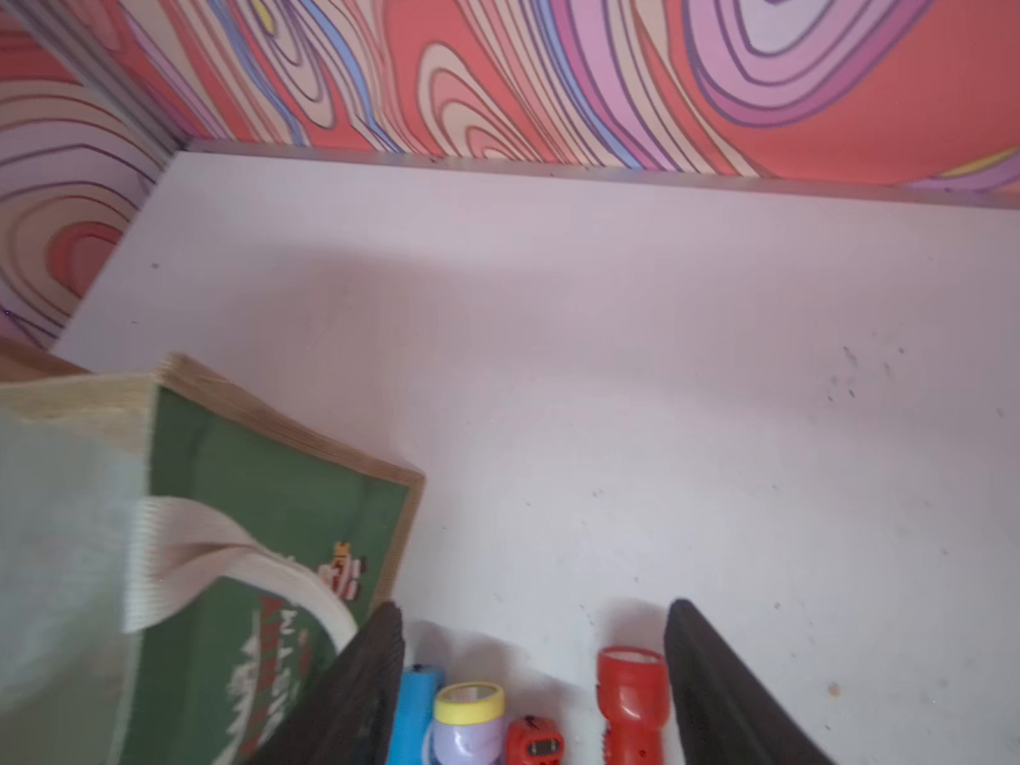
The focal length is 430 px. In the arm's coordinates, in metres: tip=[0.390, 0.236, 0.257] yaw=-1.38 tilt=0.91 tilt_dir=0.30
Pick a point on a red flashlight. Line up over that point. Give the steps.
Red flashlight: pixel (633, 695)
Going straight down, the gripper lands at: (581, 608)
Gap right in the image ≈ 0.031 m
Gap up in the image ≈ -0.043 m
Image right, in the arm's axes = (cos(yaw), sin(yaw)) = (cos(-1.38), sin(-1.38)) = (0.190, -0.982)
Image up, in the arm's axes = (-sin(yaw), cos(yaw)) = (0.982, 0.190)
Move = gap right × image right + gap up × image up = 0.031 × (0.190, -0.982) + (-0.043) × (0.982, 0.190) = (-0.036, -0.039) m
New position = tip + move = (0.390, 0.236) + (-0.036, -0.039) = (0.354, 0.197) m
Distance to move = √((-0.036)² + (-0.039)²) = 0.053 m
Already lined up (within 0.02 m)? 0.053 ≥ 0.02, so no
